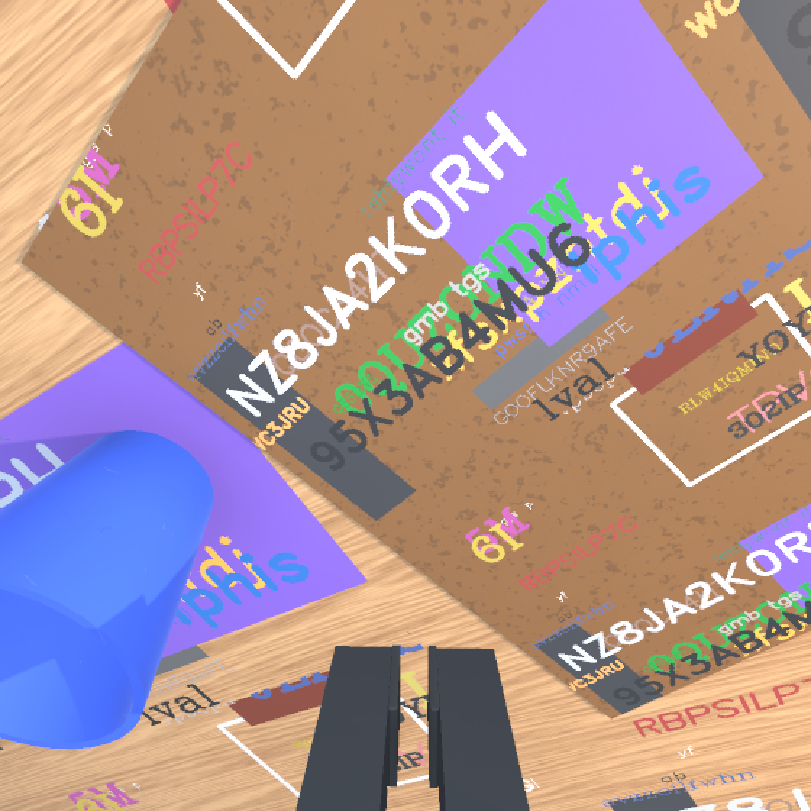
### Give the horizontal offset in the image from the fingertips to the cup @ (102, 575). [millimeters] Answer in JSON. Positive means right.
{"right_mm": -81}

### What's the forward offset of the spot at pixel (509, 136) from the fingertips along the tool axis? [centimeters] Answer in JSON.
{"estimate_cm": 3.2}

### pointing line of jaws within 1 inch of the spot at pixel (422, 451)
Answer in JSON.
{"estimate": false}

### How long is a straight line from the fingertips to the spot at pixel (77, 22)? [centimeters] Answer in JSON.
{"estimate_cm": 18.4}

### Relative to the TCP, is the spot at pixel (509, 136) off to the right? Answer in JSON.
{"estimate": true}

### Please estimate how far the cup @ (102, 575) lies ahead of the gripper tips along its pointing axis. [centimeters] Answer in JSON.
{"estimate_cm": 1.3}

